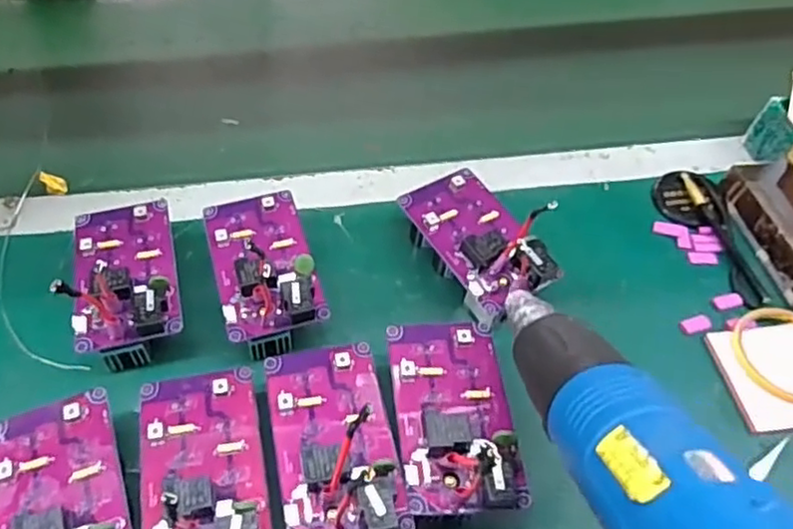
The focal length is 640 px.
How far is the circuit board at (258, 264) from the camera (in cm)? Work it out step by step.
Edges: (248, 198), (284, 352)
Actual size ≈ 14.1 cm
Apparent size = √((284 - 248)² + (352 - 198)²) = 158 px
Distance = focal length × actual size / apparent size = 640 × 14.1 / 158 = 57.1 cm
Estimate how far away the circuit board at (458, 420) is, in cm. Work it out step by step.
Edges: (446, 323), (472, 514)
Actual size ≈ 14.1 cm
Apparent size = √((472 - 446)² + (514 - 323)²) = 193 px
Distance = focal length × actual size / apparent size = 640 × 14.1 / 193 = 46.8 cm
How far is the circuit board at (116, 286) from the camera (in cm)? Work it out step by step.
Edges: (116, 208), (116, 372)
Actual size ≈ 14.3 cm
Apparent size = 372 - 208 = 164 px
Distance = focal length × actual size / apparent size = 640 × 14.3 / 164 = 55.8 cm
